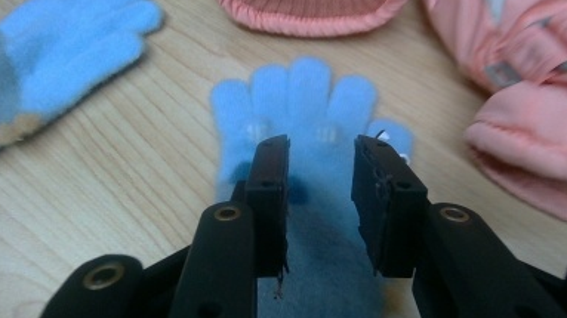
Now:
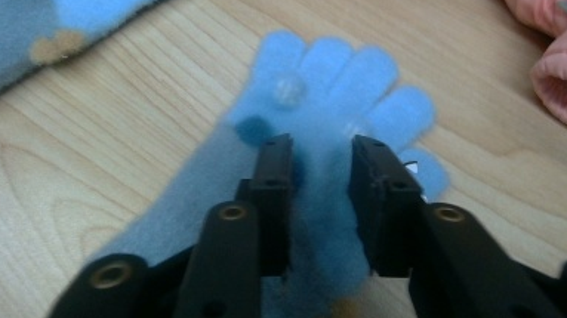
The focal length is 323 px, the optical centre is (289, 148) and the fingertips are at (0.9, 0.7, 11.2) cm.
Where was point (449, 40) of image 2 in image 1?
[392, 99]
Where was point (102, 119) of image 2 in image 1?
[51, 194]
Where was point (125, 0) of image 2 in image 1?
[81, 80]
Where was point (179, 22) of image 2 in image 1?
[132, 95]
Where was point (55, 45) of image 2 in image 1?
[12, 129]
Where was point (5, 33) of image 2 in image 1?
out of view
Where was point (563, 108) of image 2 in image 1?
[499, 174]
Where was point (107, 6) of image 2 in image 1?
[65, 87]
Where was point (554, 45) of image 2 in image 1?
[481, 111]
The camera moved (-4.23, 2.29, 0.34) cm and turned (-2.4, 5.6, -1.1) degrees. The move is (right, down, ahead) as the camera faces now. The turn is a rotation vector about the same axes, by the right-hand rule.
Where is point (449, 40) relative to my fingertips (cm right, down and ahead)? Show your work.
Match in image 1: (392, 99)
Lens distortion: small
With the camera's turn undone = (392, 99) rotated by (2.4, -5.6, 1.1) degrees = (360, 88)
Disparity in x = 360 - 449 = -89 px
Pixels from centre = 360 - 289 = 71 px
Depth = (focal length · move right - pixels from centre · move ahead) / disparity = (323 · (-4.23) - 71 · 0.34) / (-89) = (-1366.29 - 24.14) / (-89) = -1390.43 / (-89) = 15.6 cm
Right of the camera = (x - centre x) · depth / focal length = (449 - 289) · 15.6 / 323 = 7.7 cm
Down from the camera = (y - centre y) · depth / focal length = (40 - 148) · 15.6 / 323 = -5.2 cm
Offset = (right, down, depth) - fingertips = (7.7, -5.2, 15.6) - (0.9, 0.7, 11.2) = (6.8, -5.9, 4.4) cm
Is that point where the fingertips would close? no
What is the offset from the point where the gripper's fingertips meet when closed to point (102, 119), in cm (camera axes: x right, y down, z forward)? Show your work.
Match in image 1: (51, 194)
Lens distortion: small
With the camera's turn undone = (51, 194) rotated by (2.4, -5.6, 1.1) degrees = (-1, 178)
Disparity in x = -1 - 102 = -103 px
Pixels from centre = -1 - 289 = -290 px
Depth = (focal length · move right - pixels from centre · move ahead) / disparity = (323 · (-4.23) - (-290) · 0.34) / (-103) = (-1366.29 - (-98.6)) / (-103) = -1267.69 / (-103) = 12.3 cm
Right of the camera = (x - centre x) · depth / focal length = (102 - 289) · 12.3 / 323 = -7.1 cm
Down from the camera = (y - centre y) · depth / focal length = (119 - 148) · 12.3 / 323 = -1.1 cm
Offset = (right, down, depth) - fingertips = (-7.1, -1.1, 12.3) - (0.9, 0.7, 11.2) = (-8.0, -1.8, 1.1) cm
Is that point where the fingertips would close? no
